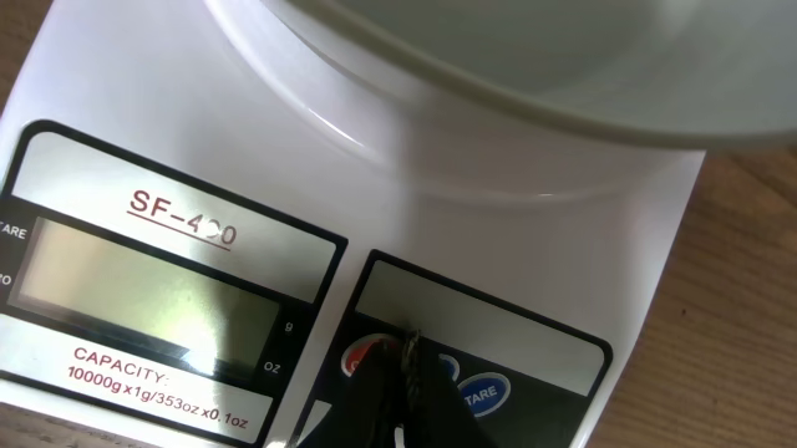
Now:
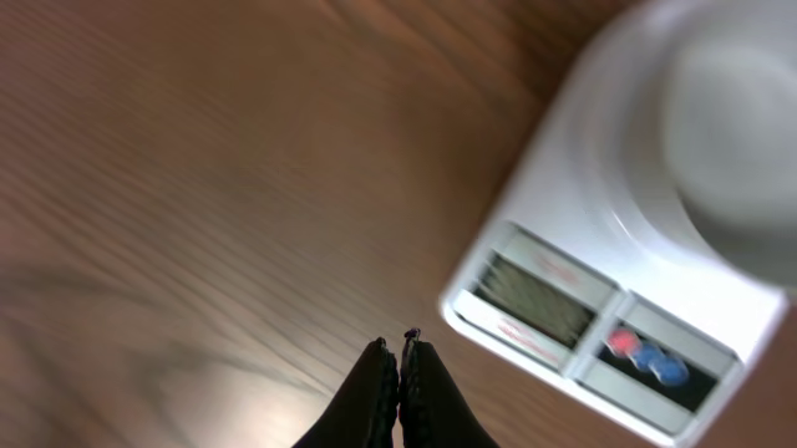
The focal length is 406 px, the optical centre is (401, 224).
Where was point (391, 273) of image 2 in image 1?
out of view
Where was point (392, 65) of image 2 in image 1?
out of view
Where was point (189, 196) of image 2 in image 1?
out of view
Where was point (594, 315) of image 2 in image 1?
[306, 314]
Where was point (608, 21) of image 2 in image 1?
out of view
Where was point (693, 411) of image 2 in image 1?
out of view
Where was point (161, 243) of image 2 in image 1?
out of view
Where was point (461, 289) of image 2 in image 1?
out of view
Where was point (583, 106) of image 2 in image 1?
out of view
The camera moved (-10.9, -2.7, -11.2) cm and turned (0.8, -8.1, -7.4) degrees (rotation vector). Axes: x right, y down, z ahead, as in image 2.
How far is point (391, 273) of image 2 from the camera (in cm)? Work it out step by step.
Same point in image 1: out of view, so can't triangulate
Depth ≈ 21.8 cm
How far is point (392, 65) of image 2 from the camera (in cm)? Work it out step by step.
Same point in image 1: out of view, so can't triangulate
Depth ≈ 21.7 cm
